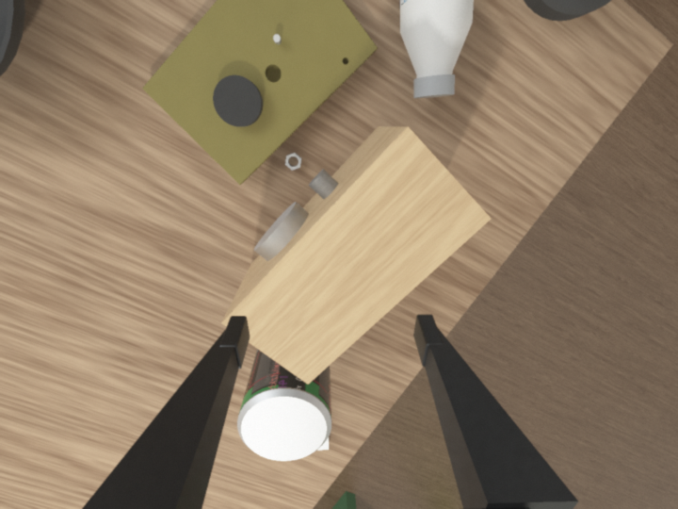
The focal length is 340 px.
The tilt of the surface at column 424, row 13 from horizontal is 35°.
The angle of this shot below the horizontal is 69°.
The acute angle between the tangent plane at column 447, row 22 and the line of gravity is 68°.
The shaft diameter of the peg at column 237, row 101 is 36 millimetres.
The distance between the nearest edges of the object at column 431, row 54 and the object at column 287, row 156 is 103 millimetres.
